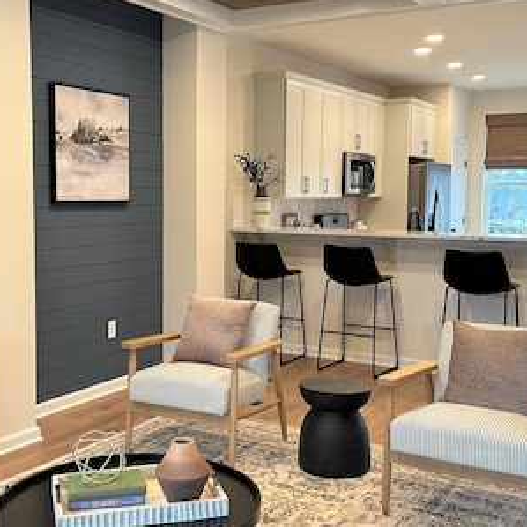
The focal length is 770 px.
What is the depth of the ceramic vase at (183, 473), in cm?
223.4
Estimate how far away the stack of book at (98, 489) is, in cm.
220.5
